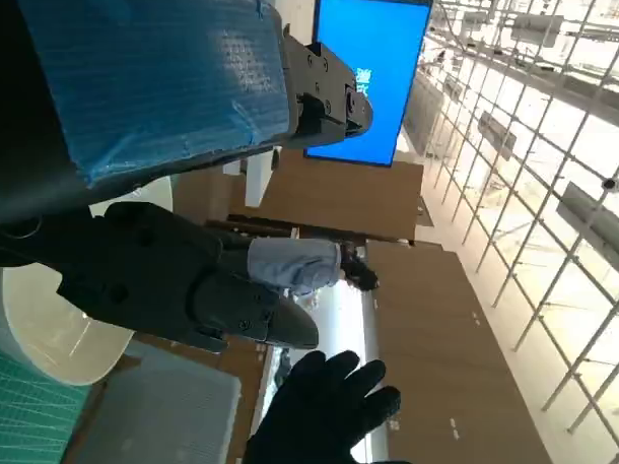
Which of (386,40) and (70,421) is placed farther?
(386,40)

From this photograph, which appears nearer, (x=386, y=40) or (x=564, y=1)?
(x=386, y=40)

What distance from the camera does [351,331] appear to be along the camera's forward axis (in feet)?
9.09

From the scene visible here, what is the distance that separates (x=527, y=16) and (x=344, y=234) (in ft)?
9.36

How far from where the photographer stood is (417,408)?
225.7 cm

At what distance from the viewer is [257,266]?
1891 millimetres

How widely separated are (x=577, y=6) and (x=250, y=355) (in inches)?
153.14

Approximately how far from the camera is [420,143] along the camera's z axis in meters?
4.86

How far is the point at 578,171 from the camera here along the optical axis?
3381 millimetres

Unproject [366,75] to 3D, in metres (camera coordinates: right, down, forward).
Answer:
(0.174, -0.474, 1.209)

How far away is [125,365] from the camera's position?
3.769 feet

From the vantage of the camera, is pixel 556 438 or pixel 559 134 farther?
pixel 559 134

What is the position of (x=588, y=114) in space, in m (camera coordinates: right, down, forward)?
(2.229, -0.942, 3.198)

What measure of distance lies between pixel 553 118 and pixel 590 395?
2.34 m

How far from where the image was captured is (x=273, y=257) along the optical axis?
1948 millimetres

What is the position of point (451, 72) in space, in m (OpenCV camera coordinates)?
(1.603, -1.805, 4.516)

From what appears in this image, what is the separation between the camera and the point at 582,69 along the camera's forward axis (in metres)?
3.38

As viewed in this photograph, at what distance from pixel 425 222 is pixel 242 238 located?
2890 millimetres

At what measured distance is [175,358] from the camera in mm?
1183

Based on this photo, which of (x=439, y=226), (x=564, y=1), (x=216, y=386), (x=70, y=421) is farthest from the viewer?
(x=439, y=226)

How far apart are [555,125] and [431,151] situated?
4.843ft

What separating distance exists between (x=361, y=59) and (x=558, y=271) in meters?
2.96

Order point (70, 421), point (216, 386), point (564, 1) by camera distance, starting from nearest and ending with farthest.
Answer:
point (70, 421) < point (216, 386) < point (564, 1)
